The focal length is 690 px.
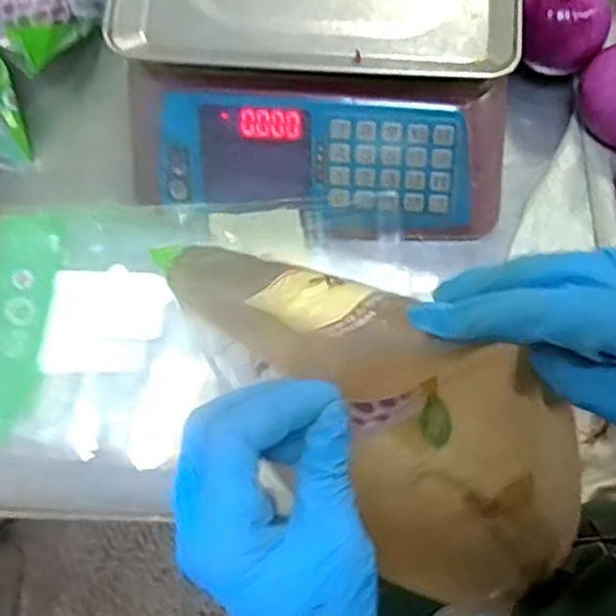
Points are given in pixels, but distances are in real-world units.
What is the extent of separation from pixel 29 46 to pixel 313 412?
0.531 meters

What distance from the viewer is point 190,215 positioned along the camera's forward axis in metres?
0.642

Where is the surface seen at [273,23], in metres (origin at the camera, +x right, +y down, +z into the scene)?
(-0.026, -0.234, 0.582)

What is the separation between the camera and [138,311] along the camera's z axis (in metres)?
0.641

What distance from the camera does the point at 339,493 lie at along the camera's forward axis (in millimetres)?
279

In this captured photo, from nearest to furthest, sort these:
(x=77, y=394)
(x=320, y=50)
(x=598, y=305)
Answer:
(x=598, y=305) → (x=320, y=50) → (x=77, y=394)

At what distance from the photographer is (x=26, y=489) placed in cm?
62.6

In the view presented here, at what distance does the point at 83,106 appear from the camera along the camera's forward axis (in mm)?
713

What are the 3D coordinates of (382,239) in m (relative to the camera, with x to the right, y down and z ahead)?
(0.068, -0.061, 0.615)

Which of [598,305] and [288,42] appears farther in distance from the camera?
[288,42]

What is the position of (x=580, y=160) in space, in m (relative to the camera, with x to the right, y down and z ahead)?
(0.255, -0.138, 0.617)

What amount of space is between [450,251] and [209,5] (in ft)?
0.947

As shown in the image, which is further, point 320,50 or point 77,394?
point 77,394

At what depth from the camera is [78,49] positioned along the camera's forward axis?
2.372ft

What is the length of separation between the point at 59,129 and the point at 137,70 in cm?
14.1

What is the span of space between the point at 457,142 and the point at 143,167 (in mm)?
277

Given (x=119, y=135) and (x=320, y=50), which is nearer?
(x=320, y=50)

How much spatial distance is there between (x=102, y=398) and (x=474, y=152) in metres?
0.388

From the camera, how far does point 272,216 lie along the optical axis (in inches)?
24.69

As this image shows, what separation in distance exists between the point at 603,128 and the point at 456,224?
0.164 metres

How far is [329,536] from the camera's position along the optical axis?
0.274 metres

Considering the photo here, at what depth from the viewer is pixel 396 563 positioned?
13.84 inches

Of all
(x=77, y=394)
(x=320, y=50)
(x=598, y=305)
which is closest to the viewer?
(x=598, y=305)
